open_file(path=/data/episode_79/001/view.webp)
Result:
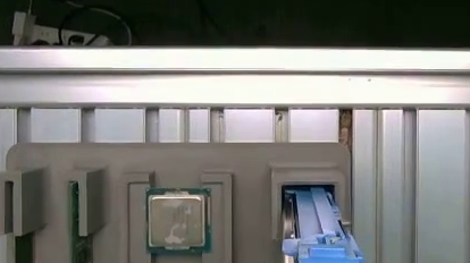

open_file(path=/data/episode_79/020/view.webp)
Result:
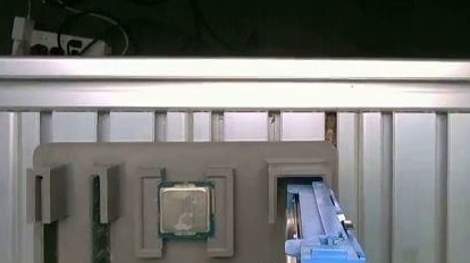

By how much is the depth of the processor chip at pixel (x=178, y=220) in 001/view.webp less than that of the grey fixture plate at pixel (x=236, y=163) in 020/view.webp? 5.1 cm
